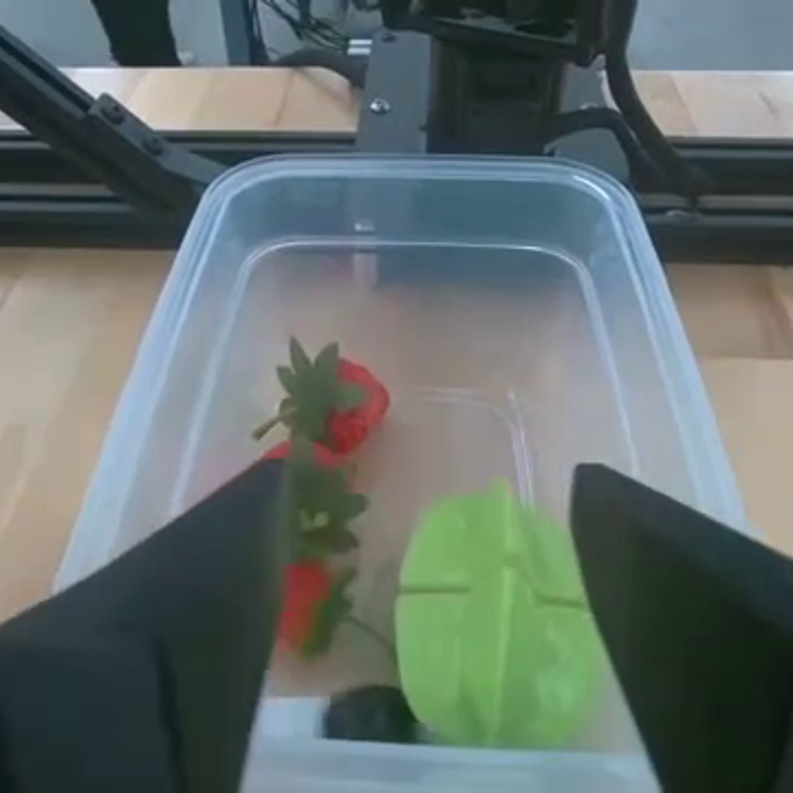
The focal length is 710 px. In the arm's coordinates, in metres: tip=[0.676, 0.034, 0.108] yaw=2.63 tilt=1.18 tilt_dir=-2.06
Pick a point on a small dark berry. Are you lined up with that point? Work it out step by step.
Small dark berry: at (371, 710)
Where the gripper would land, going straight down: (423, 668)
Error right in the picture ≈ -0.011 m
Error up in the picture ≈ 0.006 m (as if seen from straight overhead; perspective puts the point's pixel below the landing spot)
Picture right, in the arm's axes = (cos(yaw), sin(yaw)) = (cos(2.63), sin(2.63)) = (-0.872, 0.490)
Picture up, in the arm's axes = (-sin(yaw), cos(yaw)) = (-0.490, -0.872)
Move = error right × picture right + error up × picture up = -0.011 × (-0.872, 0.490) + 0.006 × (-0.490, -0.872) = (0.007, -0.011) m
New position = tip + move = (0.676, 0.034) + (0.007, -0.011) = (0.683, 0.023) m
Distance to move = √(0.007² + (-0.011)²) = 0.013 m
Lined up (within 0.02 m)? 0.013 < 0.02, so yes
